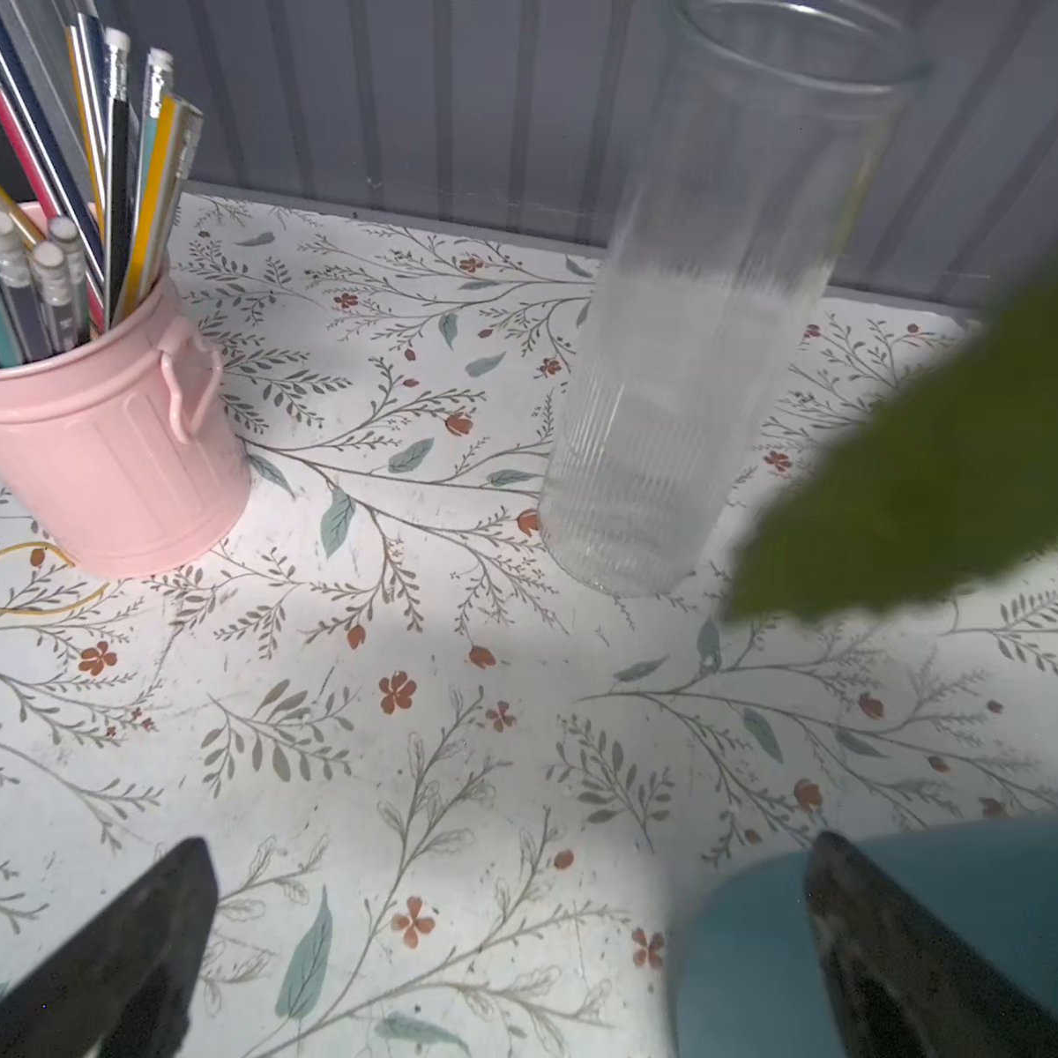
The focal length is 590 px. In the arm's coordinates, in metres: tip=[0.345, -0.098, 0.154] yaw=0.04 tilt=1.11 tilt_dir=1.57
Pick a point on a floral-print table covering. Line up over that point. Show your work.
Floral-print table covering: at (473, 762)
Where the gripper would land: (474, 945)
Gap right in the image: about -0.002 m
Gap up in the image: about 0.058 m
Image right, in the arm's axes = (cos(yaw), sin(yaw)) = (cos(0.04), sin(0.04)) = (0.999, 0.040)
Image up, in the arm's axes = (-sin(yaw), cos(yaw)) = (-0.040, 0.999)
Move = gap right * image right + gap up * image up = -0.002 * (0.999, 0.040) + 0.058 * (-0.040, 0.999) = (-0.004, 0.058) m
Goal = tip + move = (0.345, -0.098) + (-0.004, 0.058) = (0.341, -0.040) m
Distance to move = sqrt((-0.004)^2 + 0.058^2) = 0.058 m
Lined up before the move (within 0.02 m)? 0.058 >= 0.02, so no
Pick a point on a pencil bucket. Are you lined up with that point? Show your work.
Pencil bucket: at (97, 428)
Where the gripper would land: (474, 945)
Gap right in the image: about -0.140 m
Gap up in the image: about 0.140 m
Image right, in the arm's axes = (cos(yaw), sin(yaw)) = (cos(0.04), sin(0.04)) = (0.999, 0.040)
Image up, in the arm's axes = (-sin(yaw), cos(yaw)) = (-0.040, 0.999)
Move = gap right * image right + gap up * image up = -0.140 * (0.999, 0.040) + 0.140 * (-0.040, 0.999) = (-0.145, 0.134) m
Goal = tip + move = (0.345, -0.098) + (-0.145, 0.134) = (0.200, 0.036) m
Distance to move = sqrt((-0.145)^2 + 0.134^2) = 0.197 m
Lined up (within 0.02 m)? 0.197 >= 0.02, so no
